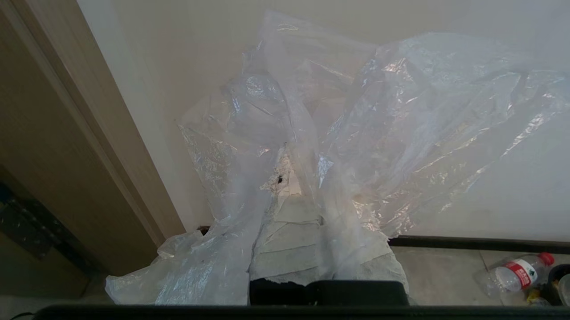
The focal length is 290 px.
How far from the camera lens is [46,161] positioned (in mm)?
449

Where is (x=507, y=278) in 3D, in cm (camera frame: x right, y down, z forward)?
(58.5, 31.1, 74.9)

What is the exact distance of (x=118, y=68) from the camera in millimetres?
455

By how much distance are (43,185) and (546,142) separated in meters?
0.964

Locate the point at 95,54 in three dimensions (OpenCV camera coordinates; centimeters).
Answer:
(-27.1, -15.4, 40.4)

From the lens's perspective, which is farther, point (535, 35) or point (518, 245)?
point (518, 245)

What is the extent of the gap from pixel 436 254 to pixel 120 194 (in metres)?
0.832

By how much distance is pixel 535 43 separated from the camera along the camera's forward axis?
432mm

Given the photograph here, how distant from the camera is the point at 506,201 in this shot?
70.4 cm

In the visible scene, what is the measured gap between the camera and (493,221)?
2.510 ft

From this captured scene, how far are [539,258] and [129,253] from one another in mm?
1088

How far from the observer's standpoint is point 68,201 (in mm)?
530

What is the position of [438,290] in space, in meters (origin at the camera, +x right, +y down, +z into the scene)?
(0.412, 0.350, 0.766)

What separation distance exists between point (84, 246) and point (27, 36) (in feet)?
1.730

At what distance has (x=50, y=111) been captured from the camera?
0.375 m

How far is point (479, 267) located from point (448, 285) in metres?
0.125

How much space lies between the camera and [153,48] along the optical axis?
47.8 cm

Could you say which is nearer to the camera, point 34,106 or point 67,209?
point 34,106

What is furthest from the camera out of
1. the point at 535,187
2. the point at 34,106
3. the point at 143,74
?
the point at 535,187

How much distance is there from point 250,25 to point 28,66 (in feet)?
0.944

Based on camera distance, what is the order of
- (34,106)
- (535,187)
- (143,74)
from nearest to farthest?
1. (34,106)
2. (143,74)
3. (535,187)

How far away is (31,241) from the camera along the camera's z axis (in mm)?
604

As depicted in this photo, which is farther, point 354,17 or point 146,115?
point 146,115
